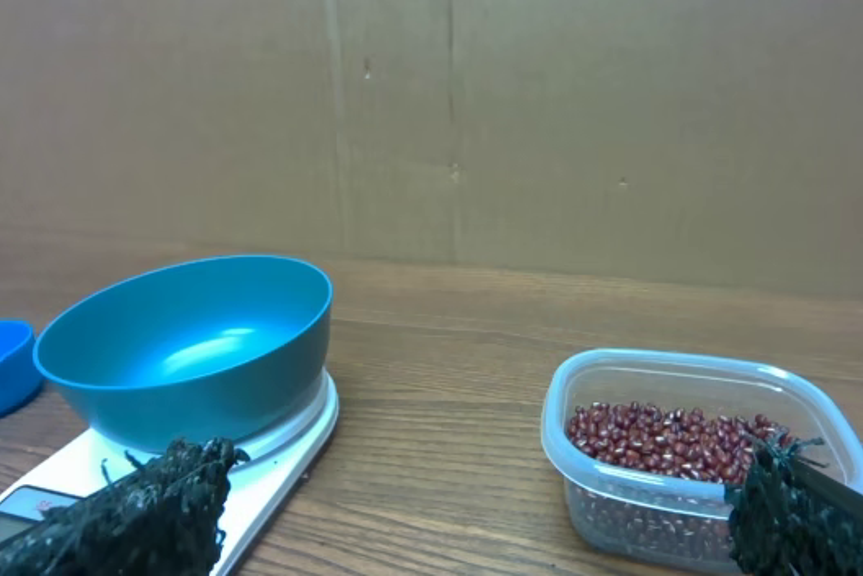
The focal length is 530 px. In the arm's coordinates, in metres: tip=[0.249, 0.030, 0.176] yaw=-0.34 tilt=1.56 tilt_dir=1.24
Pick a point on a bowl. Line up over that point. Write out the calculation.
Bowl: at (183, 355)
Spot straight below the gripper: below the picture
Error right in the picture ≈ -0.229 m
Error up in the picture ≈ 0.257 m
Picture right, in the arm's axes = (cos(yaw), sin(yaw)) = (cos(-0.34), sin(-0.34)) = (0.943, -0.333)
Picture up, in the arm's axes = (-sin(yaw), cos(yaw)) = (0.333, 0.943)
Move = error right * picture right + error up * picture up = -0.229 * (0.943, -0.333) + 0.257 * (0.333, 0.943) = (-0.130, 0.319) m
New position = tip + move = (0.249, 0.030) + (-0.130, 0.319) = (0.119, 0.349) m
Distance to move = sqrt((-0.130)^2 + 0.319^2) = 0.344 m
Already lined up (within 0.02 m)? 0.344 >= 0.02, so no
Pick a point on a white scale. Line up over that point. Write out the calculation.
White scale: at (66, 478)
Spot straight below the gripper: below the picture
Error right in the picture ≈ -0.252 m
Error up in the picture ≈ 0.159 m
Picture right, in the arm's axes = (cos(yaw), sin(yaw)) = (cos(-0.34), sin(-0.34)) = (0.943, -0.333)
Picture up, in the arm's axes = (-sin(yaw), cos(yaw)) = (0.333, 0.943)
Move = error right * picture right + error up * picture up = -0.252 * (0.943, -0.333) + 0.159 * (0.333, 0.943) = (-0.185, 0.234) m
New position = tip + move = (0.249, 0.030) + (-0.185, 0.234) = (0.064, 0.264) m
Distance to move = sqrt((-0.185)^2 + 0.234^2) = 0.298 m
Already lined up (within 0.02 m)? 0.298 >= 0.02, so no
